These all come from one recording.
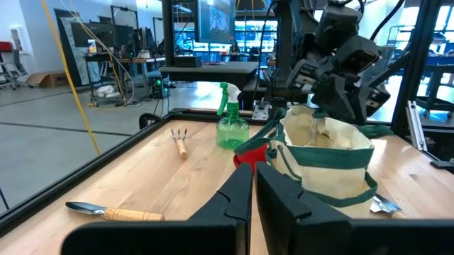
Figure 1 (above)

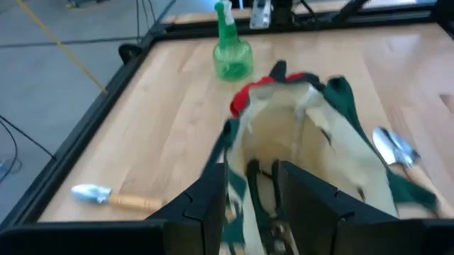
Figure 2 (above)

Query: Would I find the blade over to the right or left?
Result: Right
